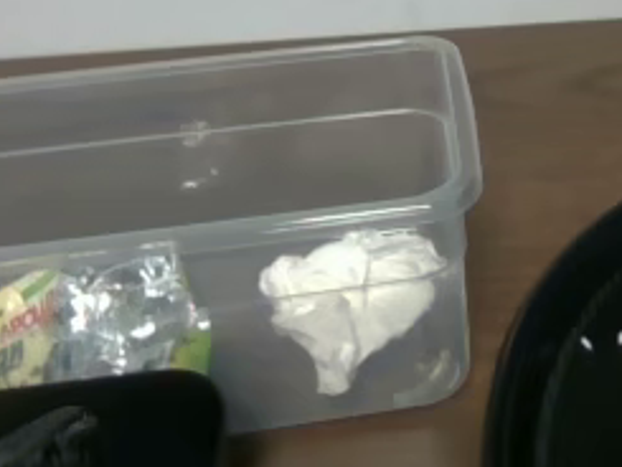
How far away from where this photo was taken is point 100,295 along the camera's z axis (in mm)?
305

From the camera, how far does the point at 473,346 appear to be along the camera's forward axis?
0.336 metres

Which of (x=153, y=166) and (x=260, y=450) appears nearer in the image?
(x=260, y=450)

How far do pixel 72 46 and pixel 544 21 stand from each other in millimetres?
355

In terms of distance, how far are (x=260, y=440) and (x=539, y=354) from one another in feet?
0.355

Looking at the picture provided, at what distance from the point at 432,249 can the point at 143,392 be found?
0.108 meters

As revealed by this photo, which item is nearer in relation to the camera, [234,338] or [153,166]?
[234,338]

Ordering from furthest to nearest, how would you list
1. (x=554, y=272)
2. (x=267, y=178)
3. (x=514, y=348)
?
(x=267, y=178), (x=554, y=272), (x=514, y=348)

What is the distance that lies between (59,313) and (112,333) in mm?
19

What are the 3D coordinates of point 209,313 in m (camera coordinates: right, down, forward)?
(-0.033, 0.027, 0.305)

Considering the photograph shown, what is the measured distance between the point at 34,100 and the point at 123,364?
136mm

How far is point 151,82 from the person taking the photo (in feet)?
1.246

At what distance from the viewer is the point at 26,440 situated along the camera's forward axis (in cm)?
9.2

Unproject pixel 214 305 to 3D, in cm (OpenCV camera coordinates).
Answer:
(-3.1, 2.4, 30.3)

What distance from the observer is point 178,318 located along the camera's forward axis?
0.308 meters

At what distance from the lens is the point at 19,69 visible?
2.163ft

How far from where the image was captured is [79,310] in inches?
12.25

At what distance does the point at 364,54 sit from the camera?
357 mm

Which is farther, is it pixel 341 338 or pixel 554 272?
pixel 554 272

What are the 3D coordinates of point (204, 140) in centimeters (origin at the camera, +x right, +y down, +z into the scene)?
(-4.6, -4.3, 39.5)

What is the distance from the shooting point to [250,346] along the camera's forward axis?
1.018 ft

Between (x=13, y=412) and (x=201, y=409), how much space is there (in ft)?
0.218

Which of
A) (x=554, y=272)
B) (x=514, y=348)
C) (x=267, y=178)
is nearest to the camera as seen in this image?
(x=514, y=348)
